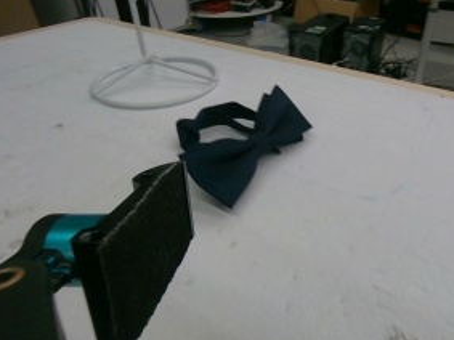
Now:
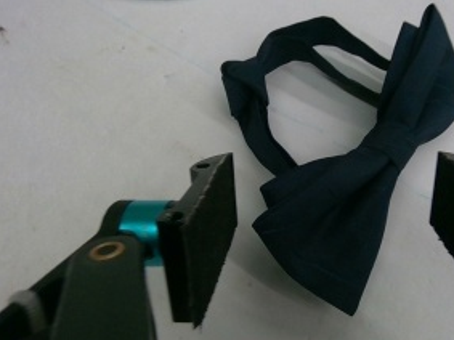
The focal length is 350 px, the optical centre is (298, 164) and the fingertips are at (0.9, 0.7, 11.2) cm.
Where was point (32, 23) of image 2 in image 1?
[78, 121]
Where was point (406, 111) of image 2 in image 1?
[264, 125]
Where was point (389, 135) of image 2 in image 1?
[255, 136]
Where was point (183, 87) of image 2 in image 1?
[156, 140]
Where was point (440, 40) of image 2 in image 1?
[281, 98]
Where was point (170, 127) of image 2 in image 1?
[146, 155]
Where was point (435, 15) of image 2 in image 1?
[277, 88]
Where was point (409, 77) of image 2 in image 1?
[265, 112]
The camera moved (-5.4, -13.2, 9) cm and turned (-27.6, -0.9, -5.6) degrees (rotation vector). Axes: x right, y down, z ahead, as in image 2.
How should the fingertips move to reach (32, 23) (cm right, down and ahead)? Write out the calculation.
Match in image 1: (78, 121)
Lens distortion: small
Without the rotation = (78, 121) rotated by (27.6, 0.9, 5.6) degrees = (53, -104)
Shift in y = -104 - 23 = -127 px
Pixels from centre = -104 - 164 = -268 px
Depth = (focal length * move down - pixels from centre * move ahead) / shift = (350 * (-13.2) - (-268) * 9) / (-127) = (-4620 - (-2412)) / (-127) = -2208 / (-127) = 17.4 cm
Right of the camera = (x - centre x) * depth / focal length = (32 - 298) * 17.4 / 350 = -13.2 cm
Down from the camera = (y - centre y) * depth / focal length = (23 - 164) * 17.4 / 350 = -7.0 cm
Offset = (right, down, depth) - fingertips = (-13.2, -7.0, 17.4) - (0.9, 0.7, 11.2) = (-14.1, -7.7, 6.2) cm
Between the fingers? no
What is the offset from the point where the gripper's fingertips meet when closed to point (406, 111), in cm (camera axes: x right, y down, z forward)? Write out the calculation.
Match in image 1: (264, 125)
Lens distortion: small
Without the rotation = (264, 125) rotated by (27.6, 0.9, 5.6) degrees = (278, -75)
Shift in y = -75 - 111 = -186 px
Pixels from centre = -75 - 164 = -239 px
Depth = (focal length * move down - pixels from centre * move ahead) / shift = (350 * (-13.2) - (-239) * 9) / (-186) = (-4620 - (-2151)) / (-186) = -2469 / (-186) = 13.3 cm
Right of the camera = (x - centre x) * depth / focal length = (406 - 298) * 13.3 / 350 = 4.1 cm
Down from the camera = (y - centre y) * depth / focal length = (111 - 164) * 13.3 / 350 = -2.0 cm
Offset = (right, down, depth) - fingertips = (4.1, -2.0, 13.3) - (0.9, 0.7, 11.2) = (3.2, -2.7, 2.1) cm
Between the fingers? no
